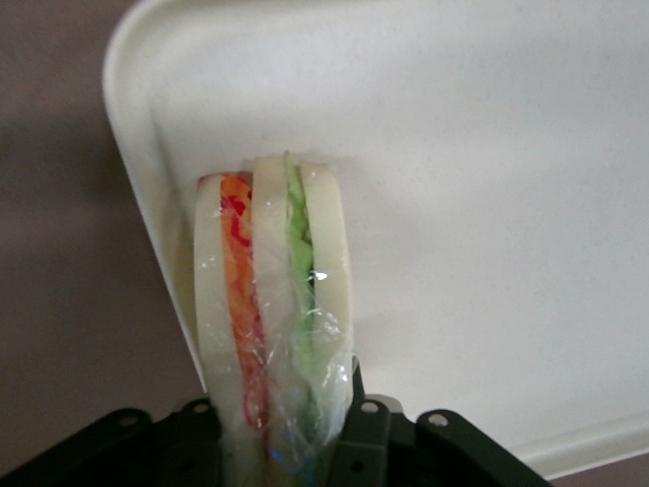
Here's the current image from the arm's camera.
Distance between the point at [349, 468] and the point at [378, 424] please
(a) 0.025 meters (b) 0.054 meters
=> a
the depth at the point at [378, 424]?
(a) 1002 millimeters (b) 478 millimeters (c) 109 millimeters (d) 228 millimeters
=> c
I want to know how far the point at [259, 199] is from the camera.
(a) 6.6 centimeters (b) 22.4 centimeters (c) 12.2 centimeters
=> c
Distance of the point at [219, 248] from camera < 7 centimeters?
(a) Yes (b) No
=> b
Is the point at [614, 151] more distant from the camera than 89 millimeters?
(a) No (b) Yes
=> b
